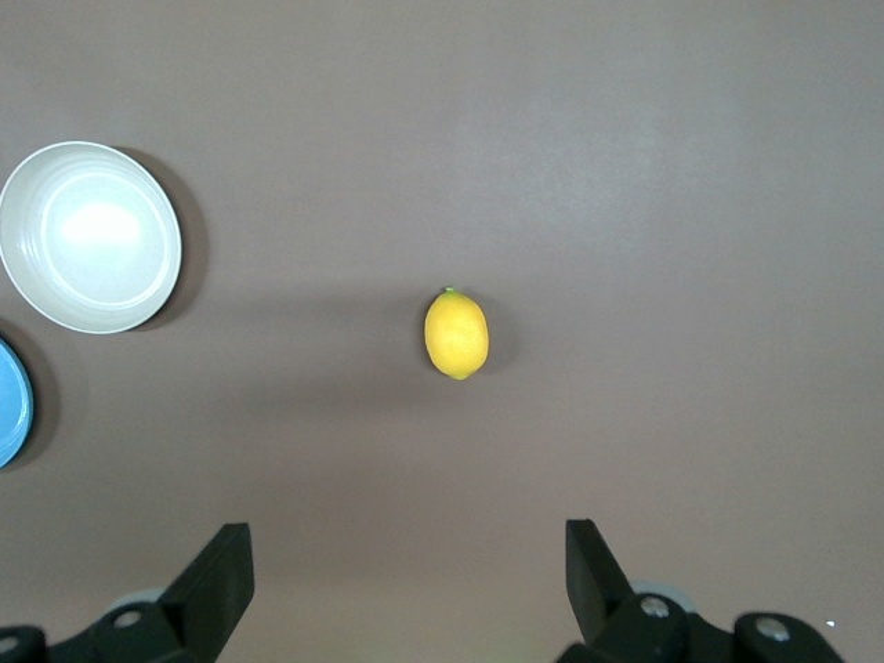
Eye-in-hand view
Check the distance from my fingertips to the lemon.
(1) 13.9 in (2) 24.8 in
(1) 13.9 in
